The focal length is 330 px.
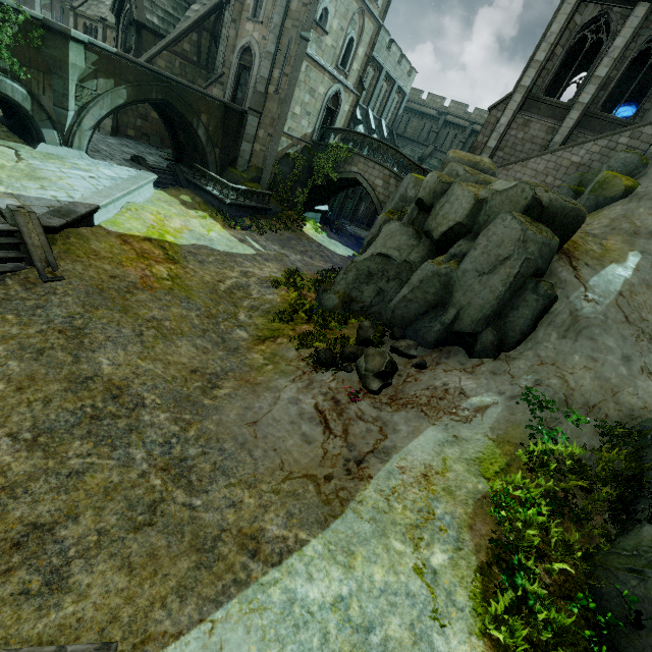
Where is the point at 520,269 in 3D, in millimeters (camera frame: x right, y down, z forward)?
(4902, -1428, 8234)

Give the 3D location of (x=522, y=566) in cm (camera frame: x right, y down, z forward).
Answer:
(318, 390, 528)

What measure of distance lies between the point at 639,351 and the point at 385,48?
33.2 m

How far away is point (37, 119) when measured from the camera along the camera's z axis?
47.1 feet

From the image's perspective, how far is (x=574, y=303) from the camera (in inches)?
360

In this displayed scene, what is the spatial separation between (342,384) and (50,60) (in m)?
18.2

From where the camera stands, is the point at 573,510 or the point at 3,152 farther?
the point at 3,152

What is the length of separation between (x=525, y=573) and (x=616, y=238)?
12.1 m

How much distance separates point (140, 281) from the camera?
34.6ft

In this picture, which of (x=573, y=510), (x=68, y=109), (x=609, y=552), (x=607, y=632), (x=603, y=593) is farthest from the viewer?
(x=68, y=109)

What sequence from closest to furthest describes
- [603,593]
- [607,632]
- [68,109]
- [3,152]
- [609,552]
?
[607,632] < [603,593] < [609,552] < [3,152] < [68,109]

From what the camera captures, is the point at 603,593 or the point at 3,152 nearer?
the point at 603,593

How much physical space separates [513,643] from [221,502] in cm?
492

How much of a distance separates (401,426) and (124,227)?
1318cm

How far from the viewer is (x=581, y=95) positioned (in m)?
18.3

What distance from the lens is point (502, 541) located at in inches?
221

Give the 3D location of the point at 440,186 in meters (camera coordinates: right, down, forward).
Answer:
(4.05, -4.92, 11.53)

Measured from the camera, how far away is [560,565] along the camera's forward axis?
5.31m

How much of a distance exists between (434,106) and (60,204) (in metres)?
41.8

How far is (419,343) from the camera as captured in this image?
10.1 m

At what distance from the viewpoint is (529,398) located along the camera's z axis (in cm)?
774

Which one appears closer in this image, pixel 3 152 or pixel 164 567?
pixel 164 567

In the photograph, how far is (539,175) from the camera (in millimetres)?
18391
